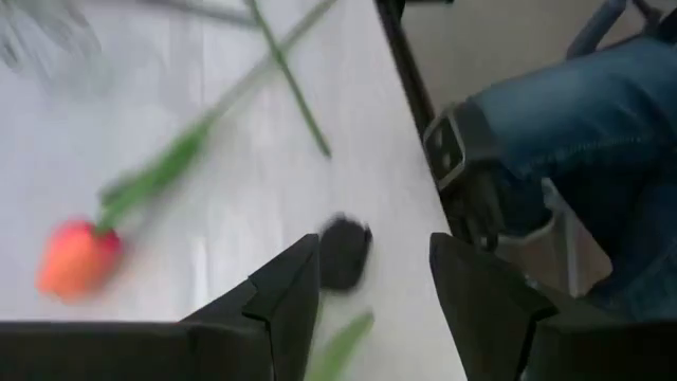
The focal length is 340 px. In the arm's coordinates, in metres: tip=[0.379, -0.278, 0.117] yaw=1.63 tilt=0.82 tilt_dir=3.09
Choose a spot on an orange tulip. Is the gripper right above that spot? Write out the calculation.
Orange tulip: at (74, 259)
Going straight down, the gripper lands at: (334, 308)
Error right in the picture ≈ -0.149 m
Error up in the picture ≈ 0.020 m
Picture right, in the arm's axes = (cos(yaw), sin(yaw)) = (cos(1.63), sin(1.63)) = (-0.059, 0.998)
Picture up, in the arm's axes = (-sin(yaw), cos(yaw)) = (-0.998, -0.059)
Move = error right × picture right + error up × picture up = -0.149 × (-0.059, 0.998) + 0.020 × (-0.998, -0.059) = (-0.011, -0.150) m
New position = tip + move = (0.379, -0.278) + (-0.011, -0.150) = (0.368, -0.428) m
Distance to move = √((-0.011)² + (-0.150)²) = 0.150 m
Lined up (within 0.02 m)? 0.150 ≥ 0.02, so no
